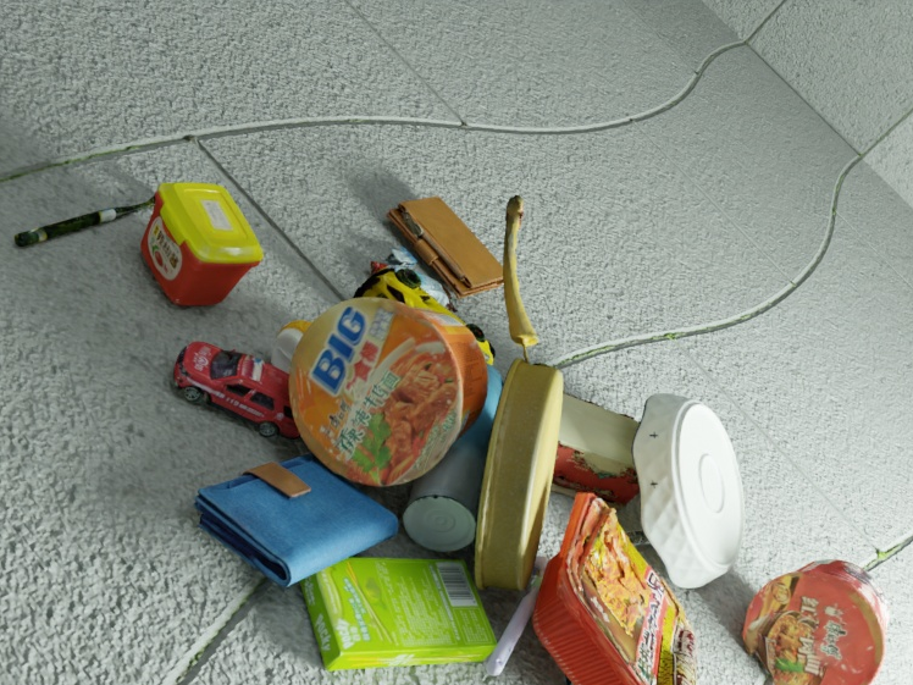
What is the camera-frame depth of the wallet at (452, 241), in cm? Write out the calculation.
Edge pixels: (404, 201), (487, 290)
Physical size across the view ≈ 13.9 cm
Apparent size = √((487 − 404)² + (290 − 201)²) = 122 px
Focal length ≈ 1120 px
Depth = focal length × physical size ÷ apparent size = 1120 × 13.9 ÷ 122 = 127.6 cm
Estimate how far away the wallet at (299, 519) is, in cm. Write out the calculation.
Edge pixels: (195, 497), (398, 529)
Physical size across the view ≈ 15.7 cm
Apparent size = √((398 − 195)² + (529 − 497)²) = 206 px
Depth = focal length × physical size ÷ apparent size = 1120 × 15.7 ÷ 206 = 85.4 cm
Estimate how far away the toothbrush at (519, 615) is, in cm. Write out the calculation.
Edge pixels: (547, 559), (488, 675)
Physical size across the view ≈ 11.0 cm
Apparent size = √((547 − 488)² + (675 − 559)²) = 130 px
Depth = focal length × physical size ÷ apparent size = 1120 × 11.0 ÷ 130 = 94.8 cm
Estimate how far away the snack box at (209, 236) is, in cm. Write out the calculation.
Edge pixels: (140, 247), (261, 247)
Physical size across the view ≈ 10.6 cm
Apparent size = 261 − 140 = 121 px
Depth = focal length × physical size ÷ apparent size = 1120 × 10.6 ÷ 121 = 98.1 cm
